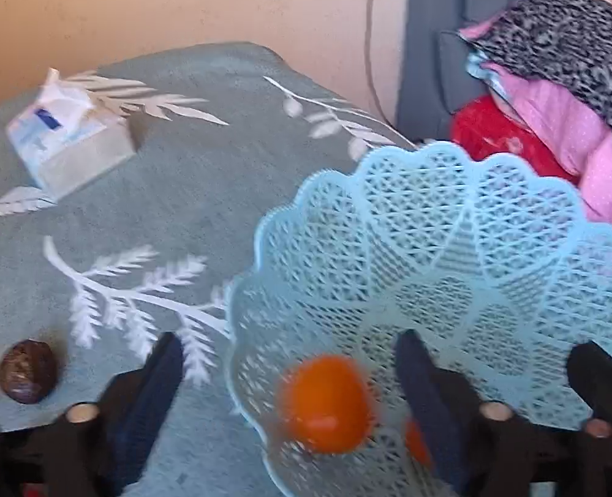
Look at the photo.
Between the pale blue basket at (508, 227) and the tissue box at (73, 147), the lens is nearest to the pale blue basket.
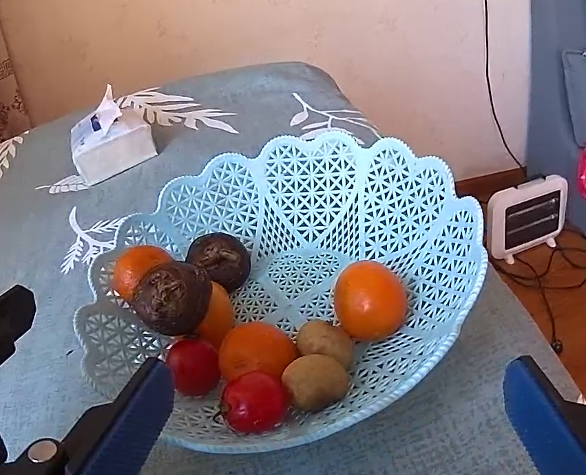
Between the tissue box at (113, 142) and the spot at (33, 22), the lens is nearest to the tissue box at (113, 142).
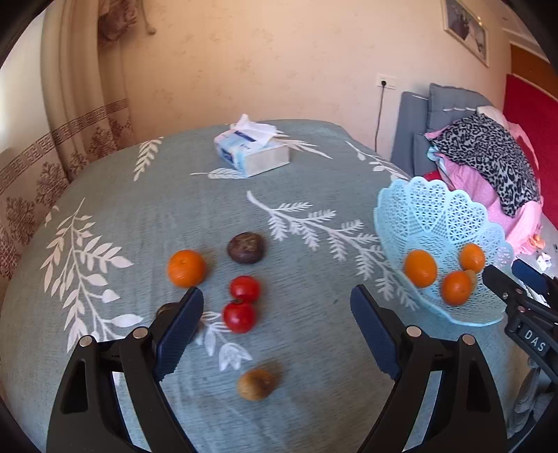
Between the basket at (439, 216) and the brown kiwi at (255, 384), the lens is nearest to the brown kiwi.
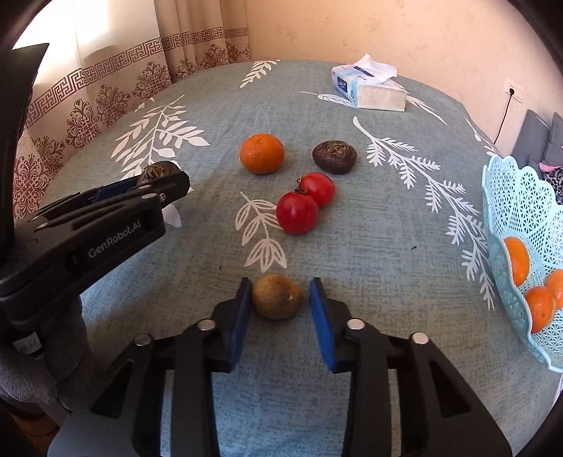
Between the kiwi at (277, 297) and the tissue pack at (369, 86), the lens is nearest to the kiwi.
